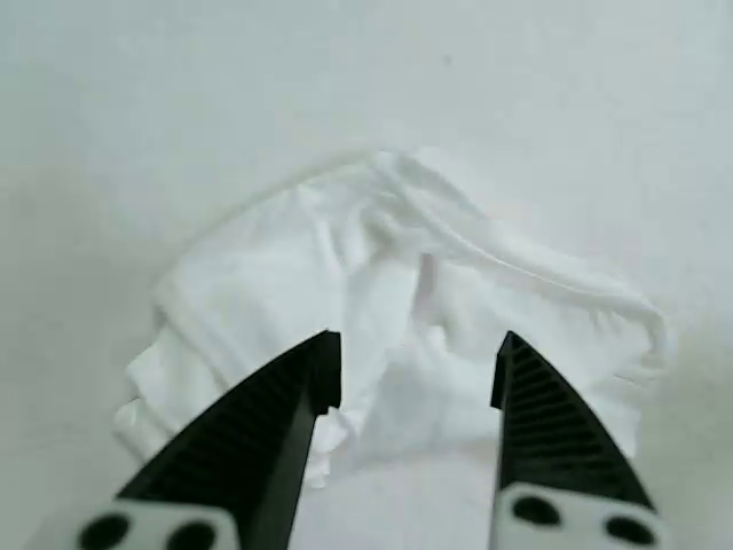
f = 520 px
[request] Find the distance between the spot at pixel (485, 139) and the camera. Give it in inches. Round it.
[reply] 11 in
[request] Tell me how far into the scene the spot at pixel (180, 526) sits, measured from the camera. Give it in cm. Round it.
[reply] 7 cm
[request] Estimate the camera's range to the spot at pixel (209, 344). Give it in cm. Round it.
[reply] 31 cm
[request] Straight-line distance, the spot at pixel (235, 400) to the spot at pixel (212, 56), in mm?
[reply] 272 mm
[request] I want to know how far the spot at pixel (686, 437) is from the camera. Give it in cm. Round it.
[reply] 27 cm
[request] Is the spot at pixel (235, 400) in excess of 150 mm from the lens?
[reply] nope
